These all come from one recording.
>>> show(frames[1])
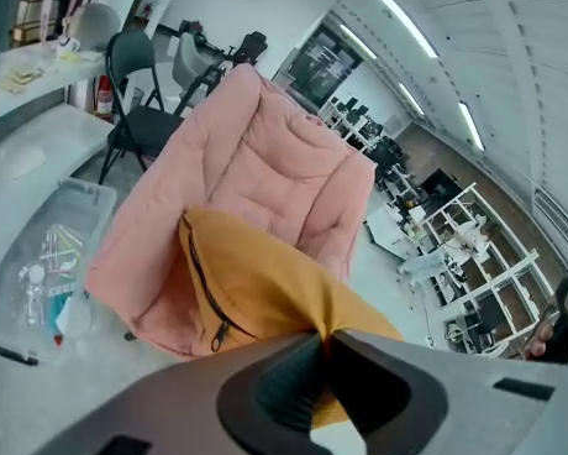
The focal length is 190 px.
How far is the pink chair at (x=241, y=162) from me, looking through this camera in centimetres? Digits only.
62.5
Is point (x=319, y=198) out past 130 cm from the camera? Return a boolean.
false
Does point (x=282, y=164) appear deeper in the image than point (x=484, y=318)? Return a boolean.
false
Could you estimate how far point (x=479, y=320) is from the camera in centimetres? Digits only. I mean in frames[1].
156.1
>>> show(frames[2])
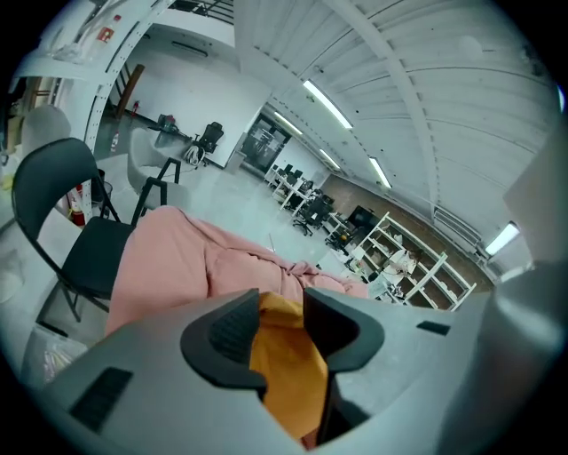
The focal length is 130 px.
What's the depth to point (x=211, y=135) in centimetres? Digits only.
278.5
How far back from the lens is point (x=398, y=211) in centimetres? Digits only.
345.6
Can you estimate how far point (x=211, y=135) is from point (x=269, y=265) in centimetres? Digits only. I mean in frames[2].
388.8
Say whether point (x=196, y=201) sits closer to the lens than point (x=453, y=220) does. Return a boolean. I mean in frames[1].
true
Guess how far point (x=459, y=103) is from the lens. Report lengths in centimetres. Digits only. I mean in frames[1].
195.9
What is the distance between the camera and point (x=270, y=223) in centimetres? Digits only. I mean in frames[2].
272.1
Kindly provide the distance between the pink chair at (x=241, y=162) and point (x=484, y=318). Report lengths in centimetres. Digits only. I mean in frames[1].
368.0
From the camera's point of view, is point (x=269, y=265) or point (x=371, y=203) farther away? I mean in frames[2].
point (x=371, y=203)
